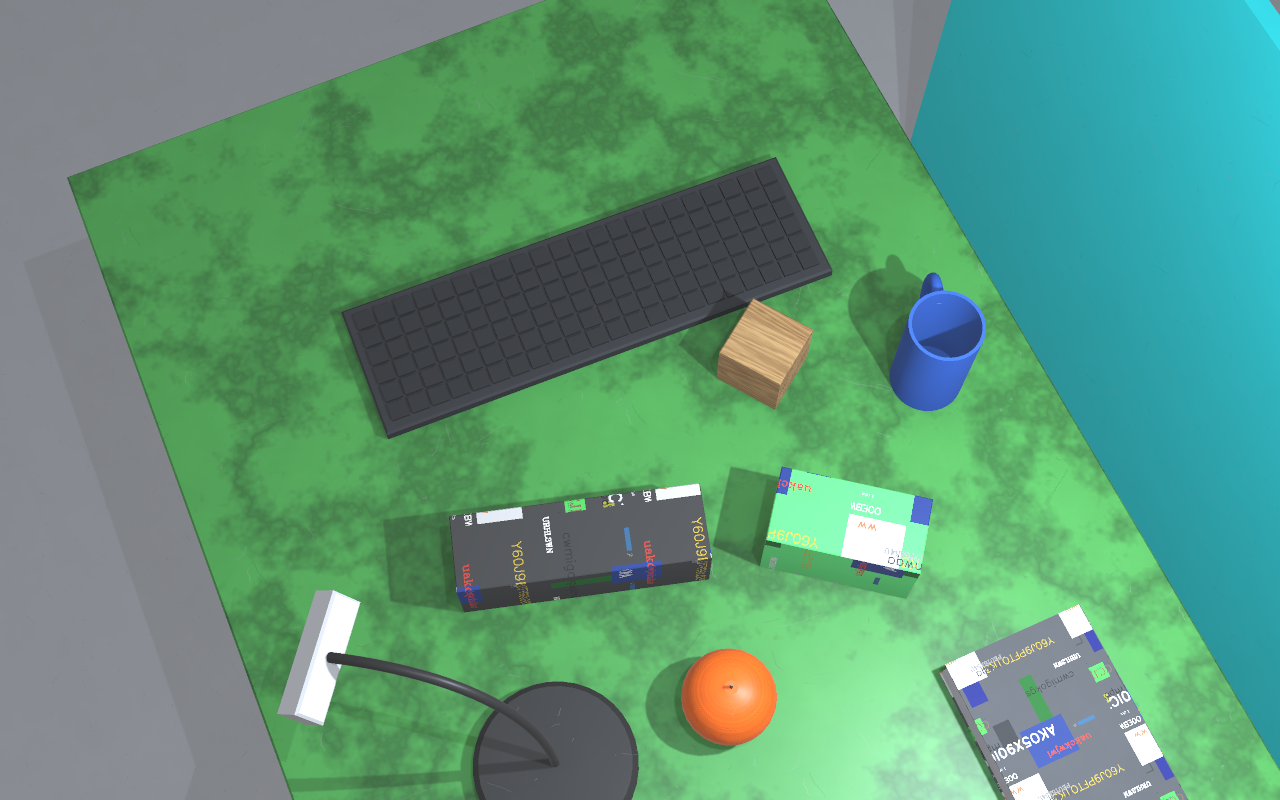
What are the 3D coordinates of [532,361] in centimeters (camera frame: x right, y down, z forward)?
(-9.7, -3.5, 147.3)

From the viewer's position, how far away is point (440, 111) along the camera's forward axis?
1591mm

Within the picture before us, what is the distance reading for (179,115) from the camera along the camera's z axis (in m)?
2.429

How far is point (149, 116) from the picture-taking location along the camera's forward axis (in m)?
2.428

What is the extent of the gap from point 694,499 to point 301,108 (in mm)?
568

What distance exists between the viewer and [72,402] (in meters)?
2.256

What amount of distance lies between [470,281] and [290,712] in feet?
1.663

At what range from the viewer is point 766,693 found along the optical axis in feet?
4.314

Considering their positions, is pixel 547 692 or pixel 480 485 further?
pixel 480 485

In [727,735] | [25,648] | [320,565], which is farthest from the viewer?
[25,648]

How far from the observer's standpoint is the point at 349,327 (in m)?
1.489

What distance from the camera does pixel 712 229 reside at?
152.3cm

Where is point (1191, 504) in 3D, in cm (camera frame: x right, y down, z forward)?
(65.2, 12.4, 193.8)

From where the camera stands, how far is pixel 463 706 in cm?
137.3

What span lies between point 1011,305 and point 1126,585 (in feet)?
2.804

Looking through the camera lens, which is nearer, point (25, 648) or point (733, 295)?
point (733, 295)

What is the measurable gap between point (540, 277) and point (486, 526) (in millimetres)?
262

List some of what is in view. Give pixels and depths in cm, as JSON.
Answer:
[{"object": "cube", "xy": [764, 353], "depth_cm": 142.8}, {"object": "box", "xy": [580, 547], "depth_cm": 135.7}]
